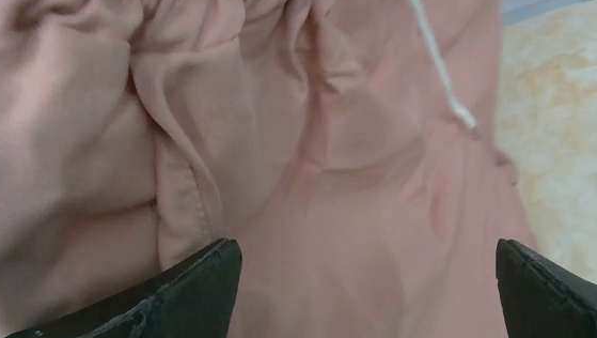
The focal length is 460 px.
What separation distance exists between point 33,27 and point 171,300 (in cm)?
6.9

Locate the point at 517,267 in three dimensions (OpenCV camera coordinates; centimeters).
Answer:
(6.1, 2.8, 12.0)

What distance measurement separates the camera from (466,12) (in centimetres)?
28.5

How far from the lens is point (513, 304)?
4.83 inches

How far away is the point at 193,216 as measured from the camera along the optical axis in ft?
0.432

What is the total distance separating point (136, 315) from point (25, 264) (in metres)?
0.036

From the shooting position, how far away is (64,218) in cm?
11.3

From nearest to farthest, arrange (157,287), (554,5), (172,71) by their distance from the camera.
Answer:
(157,287) → (172,71) → (554,5)

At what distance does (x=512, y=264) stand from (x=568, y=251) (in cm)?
32.2

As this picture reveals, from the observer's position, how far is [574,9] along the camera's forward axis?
51.4 centimetres

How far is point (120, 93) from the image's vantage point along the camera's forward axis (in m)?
0.120

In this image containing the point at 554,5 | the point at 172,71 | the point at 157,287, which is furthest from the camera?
the point at 554,5

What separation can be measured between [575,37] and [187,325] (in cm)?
54.6

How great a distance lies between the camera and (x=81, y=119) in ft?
0.372

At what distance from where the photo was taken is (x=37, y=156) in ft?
0.356

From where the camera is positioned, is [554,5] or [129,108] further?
[554,5]

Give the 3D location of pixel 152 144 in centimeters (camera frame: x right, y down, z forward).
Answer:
(-3.8, -0.6, 12.9)

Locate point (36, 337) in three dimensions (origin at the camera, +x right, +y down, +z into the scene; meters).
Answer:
(-0.041, 0.027, 0.078)

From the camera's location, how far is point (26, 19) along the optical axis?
4.46 inches

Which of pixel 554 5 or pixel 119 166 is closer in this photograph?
pixel 119 166

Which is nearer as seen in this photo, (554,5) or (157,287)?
(157,287)
